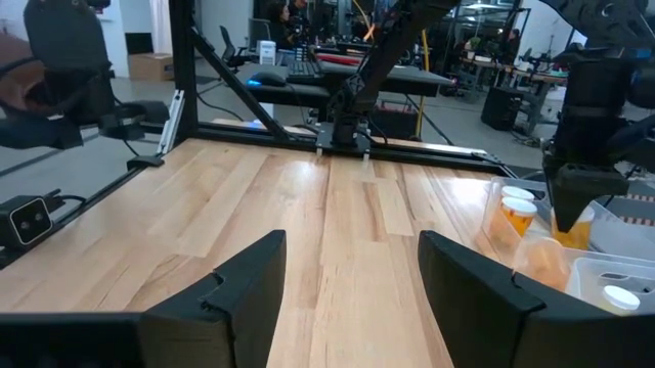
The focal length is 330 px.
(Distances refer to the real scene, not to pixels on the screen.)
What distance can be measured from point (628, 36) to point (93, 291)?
1.979ft

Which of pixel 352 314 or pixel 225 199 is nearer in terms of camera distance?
pixel 352 314

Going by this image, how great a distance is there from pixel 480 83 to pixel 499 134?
1.147 metres

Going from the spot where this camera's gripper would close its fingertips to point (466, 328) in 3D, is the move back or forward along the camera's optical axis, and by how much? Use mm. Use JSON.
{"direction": "back", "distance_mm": 31}

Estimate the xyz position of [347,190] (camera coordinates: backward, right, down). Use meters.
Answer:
(-0.608, 0.039, 0.010)

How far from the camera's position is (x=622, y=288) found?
1.135 ft

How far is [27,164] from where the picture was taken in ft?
6.967

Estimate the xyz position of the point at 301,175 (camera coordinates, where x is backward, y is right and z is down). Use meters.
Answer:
(-0.646, -0.048, -0.019)

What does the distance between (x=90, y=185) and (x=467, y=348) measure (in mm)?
610

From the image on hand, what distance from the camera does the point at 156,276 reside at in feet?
1.186

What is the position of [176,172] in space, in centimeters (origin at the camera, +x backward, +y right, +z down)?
(-59.9, -27.2, -2.3)

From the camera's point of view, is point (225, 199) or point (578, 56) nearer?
point (578, 56)

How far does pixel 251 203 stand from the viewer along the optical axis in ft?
1.721

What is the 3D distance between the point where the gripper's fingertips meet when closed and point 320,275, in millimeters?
298

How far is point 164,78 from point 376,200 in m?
4.403

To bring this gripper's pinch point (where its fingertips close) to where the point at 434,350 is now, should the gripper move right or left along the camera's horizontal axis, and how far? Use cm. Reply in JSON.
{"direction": "right", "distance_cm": 9.4}

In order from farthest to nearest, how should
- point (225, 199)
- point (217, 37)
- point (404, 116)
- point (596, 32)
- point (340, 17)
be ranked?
point (217, 37)
point (340, 17)
point (404, 116)
point (225, 199)
point (596, 32)

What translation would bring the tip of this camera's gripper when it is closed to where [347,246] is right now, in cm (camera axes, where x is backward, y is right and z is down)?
(-34.3, 1.9, 6.6)

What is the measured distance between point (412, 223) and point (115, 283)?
40.7 centimetres

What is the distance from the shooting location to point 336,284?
0.384 metres

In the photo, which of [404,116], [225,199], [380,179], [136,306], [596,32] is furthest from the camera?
[404,116]

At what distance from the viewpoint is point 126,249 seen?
39.5 cm

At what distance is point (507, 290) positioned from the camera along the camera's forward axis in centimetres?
6.6

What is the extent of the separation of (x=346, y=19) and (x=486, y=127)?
7.416 feet

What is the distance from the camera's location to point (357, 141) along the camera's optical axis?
0.790 meters

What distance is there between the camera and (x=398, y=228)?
0.510m

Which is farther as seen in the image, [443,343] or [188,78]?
[188,78]
